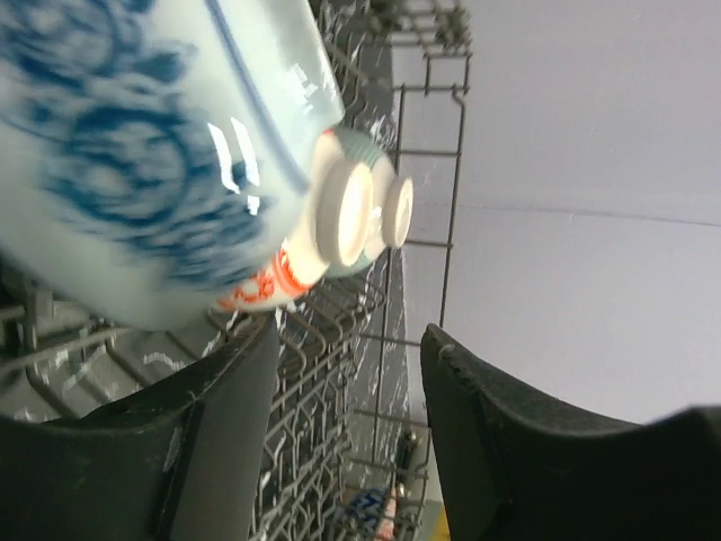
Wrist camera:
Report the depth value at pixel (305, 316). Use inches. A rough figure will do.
14
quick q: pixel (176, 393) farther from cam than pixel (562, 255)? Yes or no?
No
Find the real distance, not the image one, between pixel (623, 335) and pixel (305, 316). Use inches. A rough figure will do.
23
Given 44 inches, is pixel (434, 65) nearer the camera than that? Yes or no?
Yes
